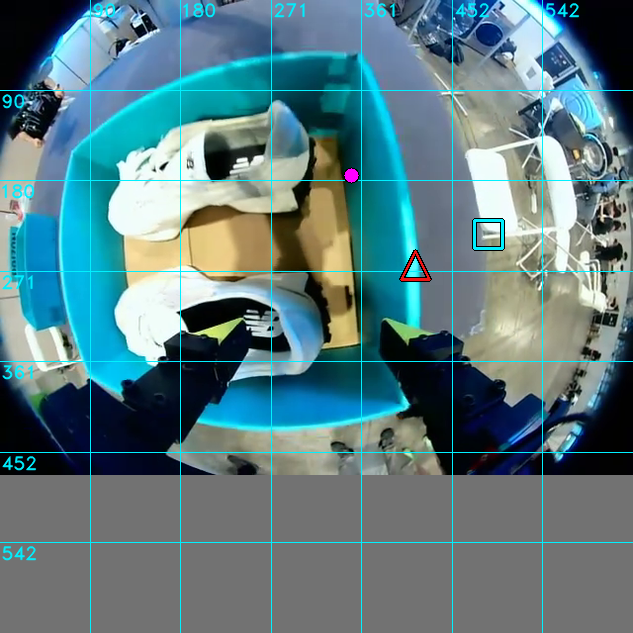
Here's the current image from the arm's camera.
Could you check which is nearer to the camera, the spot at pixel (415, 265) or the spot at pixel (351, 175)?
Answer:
spot at pixel (415, 265)
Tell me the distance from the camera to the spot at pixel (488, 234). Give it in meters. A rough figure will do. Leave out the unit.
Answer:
0.69
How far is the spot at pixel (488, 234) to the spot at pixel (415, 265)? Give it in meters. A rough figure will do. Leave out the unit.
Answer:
0.90
